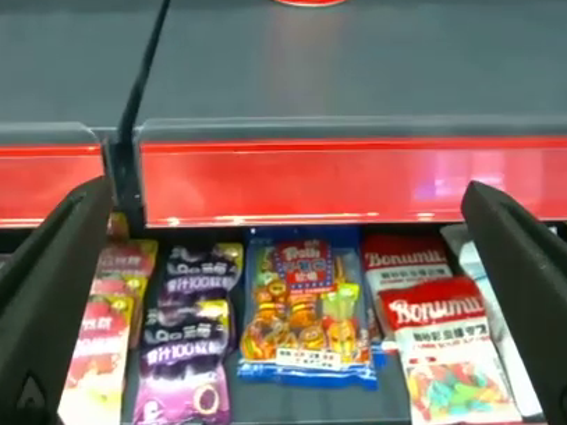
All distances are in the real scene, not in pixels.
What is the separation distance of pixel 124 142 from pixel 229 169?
5.1cm

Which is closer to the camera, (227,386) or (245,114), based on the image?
(245,114)

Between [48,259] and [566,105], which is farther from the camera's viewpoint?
[566,105]

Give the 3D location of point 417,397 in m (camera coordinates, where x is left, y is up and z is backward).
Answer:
(-0.152, -0.211, -0.528)

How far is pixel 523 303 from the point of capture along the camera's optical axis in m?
0.103

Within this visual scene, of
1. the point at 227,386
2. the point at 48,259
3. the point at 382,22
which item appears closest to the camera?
the point at 48,259

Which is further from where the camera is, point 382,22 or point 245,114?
point 382,22

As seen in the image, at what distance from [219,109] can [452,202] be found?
11.8 centimetres

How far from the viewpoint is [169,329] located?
56.2 cm

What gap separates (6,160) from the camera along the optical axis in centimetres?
20.6

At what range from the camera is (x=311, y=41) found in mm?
270

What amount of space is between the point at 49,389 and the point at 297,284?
1.695 ft

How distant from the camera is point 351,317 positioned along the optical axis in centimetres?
57.1

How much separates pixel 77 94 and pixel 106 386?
0.394 m

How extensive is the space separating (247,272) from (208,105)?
1.333ft

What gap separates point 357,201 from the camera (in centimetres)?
21.6

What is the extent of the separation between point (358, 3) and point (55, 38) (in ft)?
0.646

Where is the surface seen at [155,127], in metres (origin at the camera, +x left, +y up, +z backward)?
(0.059, 0.039, -0.207)

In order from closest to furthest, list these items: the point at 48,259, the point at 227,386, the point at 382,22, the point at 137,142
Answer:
the point at 48,259 < the point at 137,142 < the point at 382,22 < the point at 227,386

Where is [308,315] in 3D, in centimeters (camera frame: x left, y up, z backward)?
(-3.1, -12.8, -56.5)

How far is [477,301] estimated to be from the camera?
1.875 feet

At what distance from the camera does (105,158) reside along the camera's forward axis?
20.7 centimetres

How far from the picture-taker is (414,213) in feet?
0.719
